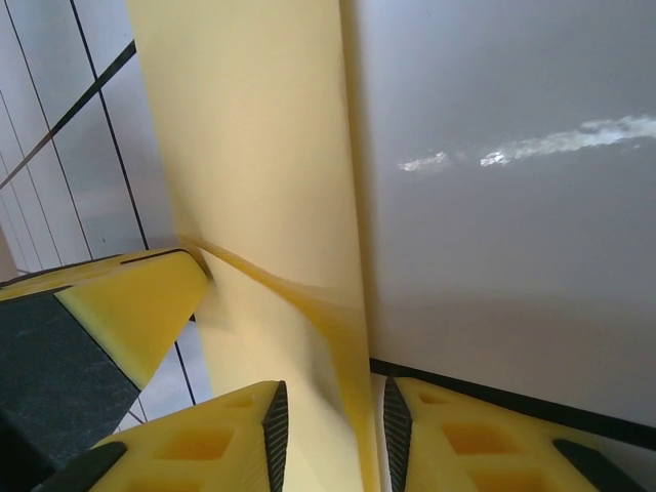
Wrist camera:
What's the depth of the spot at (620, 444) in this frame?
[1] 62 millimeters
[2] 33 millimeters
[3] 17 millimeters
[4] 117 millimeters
1
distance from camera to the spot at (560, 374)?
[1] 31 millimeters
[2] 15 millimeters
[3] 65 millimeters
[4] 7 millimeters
3
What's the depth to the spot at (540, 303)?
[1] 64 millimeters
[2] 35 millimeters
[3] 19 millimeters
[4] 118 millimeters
1
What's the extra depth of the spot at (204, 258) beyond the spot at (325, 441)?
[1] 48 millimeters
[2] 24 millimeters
2
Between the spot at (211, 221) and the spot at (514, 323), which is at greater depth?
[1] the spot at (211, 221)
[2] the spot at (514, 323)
1
